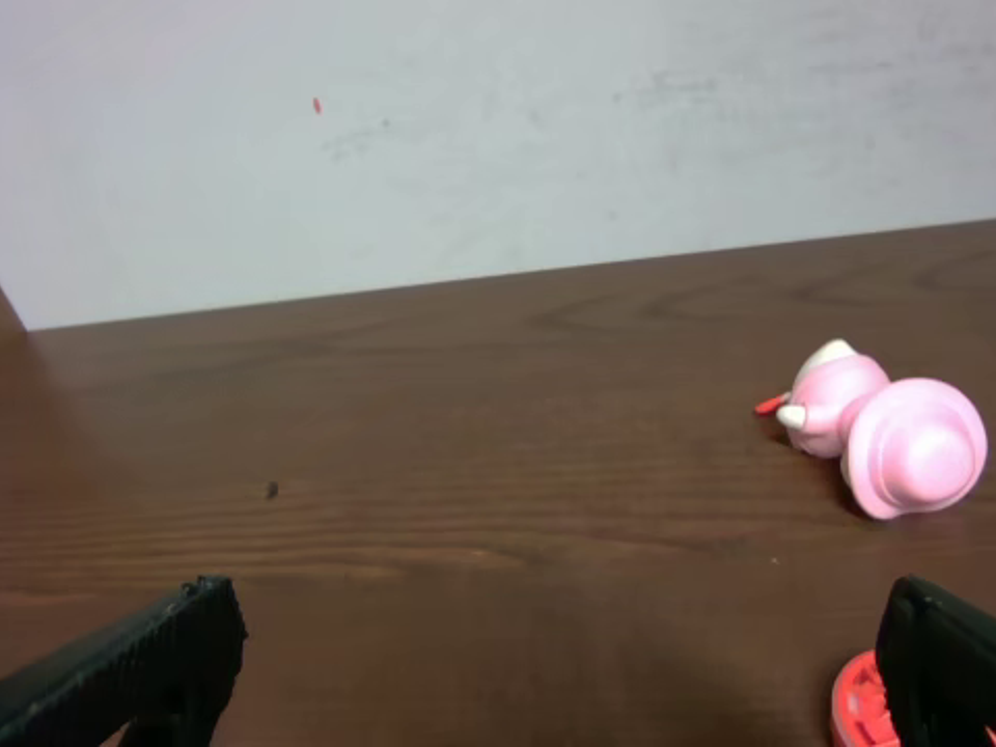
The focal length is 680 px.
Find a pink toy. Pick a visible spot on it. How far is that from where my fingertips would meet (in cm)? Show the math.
Where the fingertips would meet: at (541, 613), depth ≈ 9.5 cm
Pink toy: at (905, 432), depth ≈ 29.3 cm
Forward = object depth - fingertip depth = 29.3 - 9.5 = 19.8 cm
Right of the fingertips ≈ 15.7 cm
Down from the fingertips ≈ -0.9 cm
Distance = sqrt(forward^2 + right^2 + down^2) = sqrt(19.8^2 + 15.7^2 + (-0.9)^2) = 25.3 cm
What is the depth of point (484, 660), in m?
0.283
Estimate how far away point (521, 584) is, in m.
0.316
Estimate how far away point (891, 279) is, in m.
0.519
